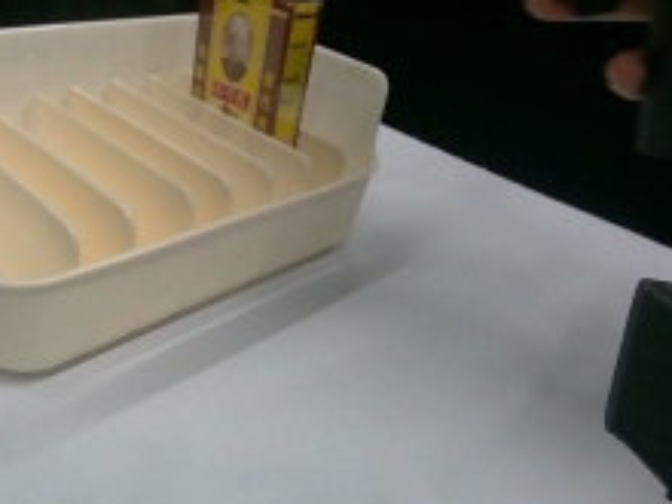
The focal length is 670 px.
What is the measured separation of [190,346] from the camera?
27.8 centimetres

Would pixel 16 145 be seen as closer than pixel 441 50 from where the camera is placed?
Yes

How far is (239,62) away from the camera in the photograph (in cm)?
32.8

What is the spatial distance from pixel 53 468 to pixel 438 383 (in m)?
0.164

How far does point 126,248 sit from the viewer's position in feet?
0.799

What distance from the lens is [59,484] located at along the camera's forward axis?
0.205m

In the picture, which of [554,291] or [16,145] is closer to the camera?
[16,145]

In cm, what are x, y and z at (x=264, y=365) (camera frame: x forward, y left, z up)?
(28.0, 3.1, -4.8)

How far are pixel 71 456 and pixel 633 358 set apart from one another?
0.613ft

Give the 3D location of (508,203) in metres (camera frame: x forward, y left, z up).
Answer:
(0.483, -0.116, 0.033)

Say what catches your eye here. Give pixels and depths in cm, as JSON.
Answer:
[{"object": "tray", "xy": [38, 303], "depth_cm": 21.4}]

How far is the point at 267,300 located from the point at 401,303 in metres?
0.070

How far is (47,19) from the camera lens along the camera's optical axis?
2290mm

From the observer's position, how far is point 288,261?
33.6 cm

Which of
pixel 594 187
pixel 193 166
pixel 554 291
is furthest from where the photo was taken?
pixel 594 187

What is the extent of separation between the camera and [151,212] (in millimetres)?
271

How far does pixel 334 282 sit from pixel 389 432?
0.335 ft

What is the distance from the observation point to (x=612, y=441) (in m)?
0.291
